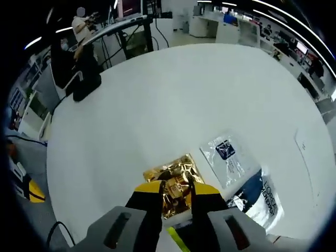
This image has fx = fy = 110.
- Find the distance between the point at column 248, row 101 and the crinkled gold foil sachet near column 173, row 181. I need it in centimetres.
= 19.9
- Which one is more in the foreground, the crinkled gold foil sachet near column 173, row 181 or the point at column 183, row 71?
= crinkled gold foil sachet near column 173, row 181
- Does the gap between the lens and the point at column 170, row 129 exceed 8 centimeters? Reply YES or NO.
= YES.
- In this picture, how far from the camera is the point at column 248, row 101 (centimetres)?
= 18.2
